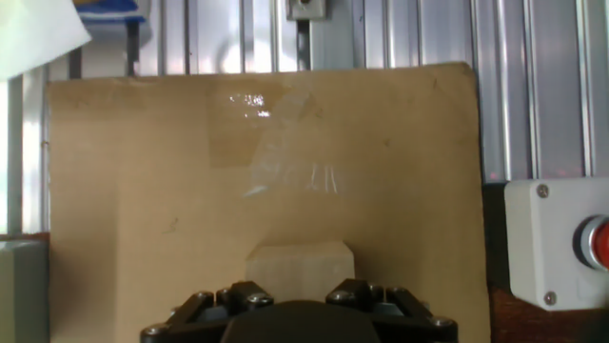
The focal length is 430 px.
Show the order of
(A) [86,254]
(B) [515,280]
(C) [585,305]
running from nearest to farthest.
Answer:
(C) [585,305], (B) [515,280], (A) [86,254]

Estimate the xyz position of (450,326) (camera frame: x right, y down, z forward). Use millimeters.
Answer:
(41, 45, 123)

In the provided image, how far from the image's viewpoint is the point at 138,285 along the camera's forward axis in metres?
0.286

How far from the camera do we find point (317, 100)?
0.961 feet

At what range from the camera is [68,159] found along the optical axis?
28.8cm

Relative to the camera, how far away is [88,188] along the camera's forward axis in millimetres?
287

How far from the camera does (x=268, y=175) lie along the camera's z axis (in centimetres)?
29.0

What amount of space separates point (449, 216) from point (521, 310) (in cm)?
8.3

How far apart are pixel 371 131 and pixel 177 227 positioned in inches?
5.74

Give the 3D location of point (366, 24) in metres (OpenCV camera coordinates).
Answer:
(0.042, -0.101, 0.303)

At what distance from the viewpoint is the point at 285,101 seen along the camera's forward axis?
0.292 m

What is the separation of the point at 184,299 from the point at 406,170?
0.566 feet

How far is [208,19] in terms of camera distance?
0.301 meters

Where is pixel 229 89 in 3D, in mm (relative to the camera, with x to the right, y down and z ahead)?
(-53, -53, 292)

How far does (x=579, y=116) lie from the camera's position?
305mm

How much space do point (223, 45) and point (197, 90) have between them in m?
0.037

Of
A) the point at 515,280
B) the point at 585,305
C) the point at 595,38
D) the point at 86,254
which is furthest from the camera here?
the point at 595,38

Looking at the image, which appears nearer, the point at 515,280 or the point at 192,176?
the point at 515,280

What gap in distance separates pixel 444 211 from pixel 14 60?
271mm

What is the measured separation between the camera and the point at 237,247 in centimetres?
28.8

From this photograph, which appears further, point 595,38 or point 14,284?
point 595,38

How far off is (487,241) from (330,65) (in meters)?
0.160

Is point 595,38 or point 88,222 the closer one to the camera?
point 88,222
